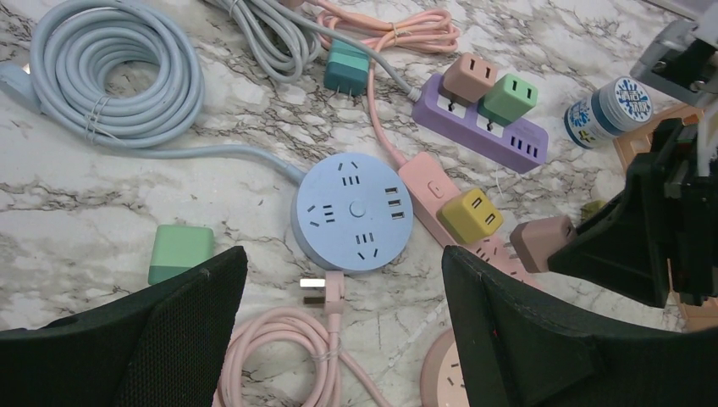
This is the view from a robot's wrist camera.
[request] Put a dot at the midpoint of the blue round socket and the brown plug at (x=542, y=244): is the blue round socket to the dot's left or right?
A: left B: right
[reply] A
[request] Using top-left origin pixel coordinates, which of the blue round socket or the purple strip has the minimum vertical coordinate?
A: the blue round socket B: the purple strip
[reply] B
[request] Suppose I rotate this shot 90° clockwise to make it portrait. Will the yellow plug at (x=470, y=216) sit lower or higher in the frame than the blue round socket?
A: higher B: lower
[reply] B
